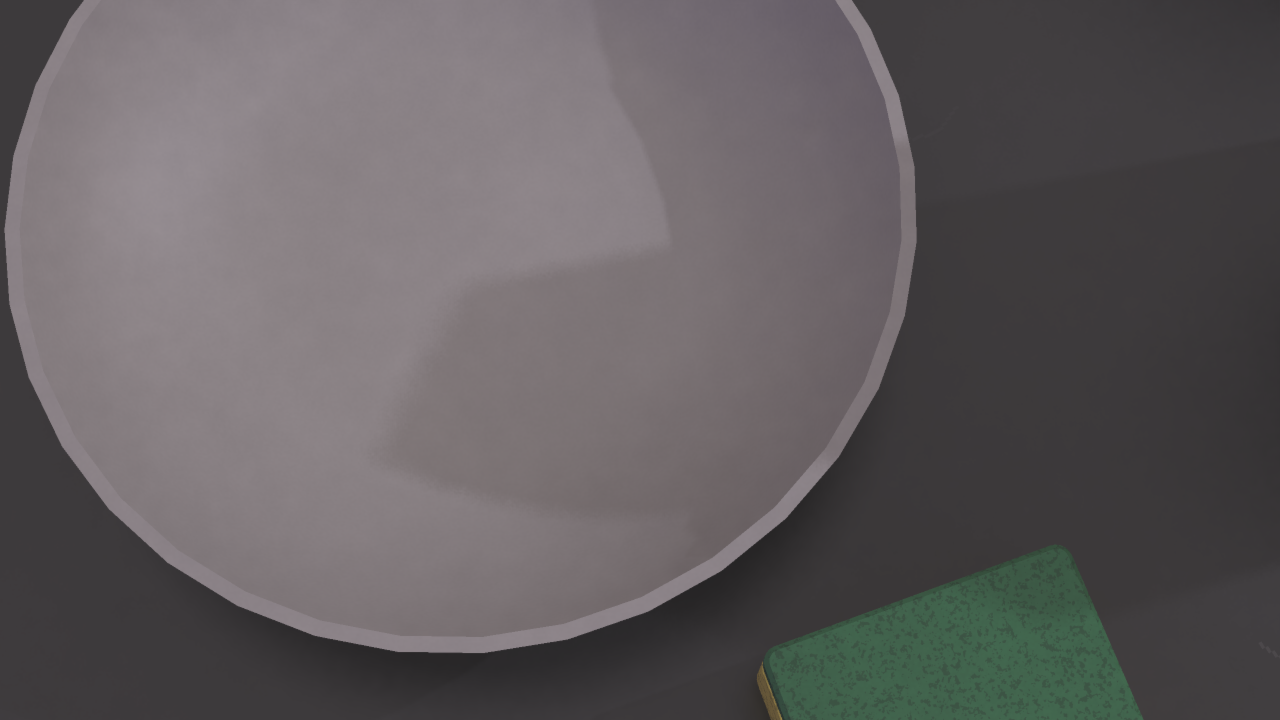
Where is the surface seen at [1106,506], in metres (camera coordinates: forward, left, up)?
(0.400, -0.099, -0.031)

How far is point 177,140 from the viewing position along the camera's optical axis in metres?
0.409

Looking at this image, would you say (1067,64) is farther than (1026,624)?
Yes

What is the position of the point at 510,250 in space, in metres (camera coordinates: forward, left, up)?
(0.413, 0.028, 0.024)

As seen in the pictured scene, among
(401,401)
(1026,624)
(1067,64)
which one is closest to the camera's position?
(1026,624)

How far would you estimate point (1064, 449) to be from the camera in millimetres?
404

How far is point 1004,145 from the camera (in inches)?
16.70

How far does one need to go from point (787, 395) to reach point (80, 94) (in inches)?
6.27

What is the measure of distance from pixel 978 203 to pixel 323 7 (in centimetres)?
15.2

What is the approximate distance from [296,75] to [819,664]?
174 millimetres

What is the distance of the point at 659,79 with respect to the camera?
42.1 centimetres

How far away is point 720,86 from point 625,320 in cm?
5.6

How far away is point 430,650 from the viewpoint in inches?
13.88

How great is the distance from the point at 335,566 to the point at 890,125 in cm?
14.2

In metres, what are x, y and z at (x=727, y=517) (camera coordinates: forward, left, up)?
(0.370, -0.017, -0.031)

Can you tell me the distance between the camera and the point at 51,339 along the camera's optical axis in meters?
0.375

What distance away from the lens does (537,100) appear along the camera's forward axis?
1.389ft

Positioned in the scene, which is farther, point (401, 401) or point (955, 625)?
point (401, 401)

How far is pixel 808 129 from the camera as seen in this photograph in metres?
0.403

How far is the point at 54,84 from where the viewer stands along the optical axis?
38.7 cm

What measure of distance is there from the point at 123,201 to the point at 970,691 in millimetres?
201

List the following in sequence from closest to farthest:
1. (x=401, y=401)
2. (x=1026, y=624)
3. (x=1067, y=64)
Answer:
(x=1026, y=624)
(x=401, y=401)
(x=1067, y=64)
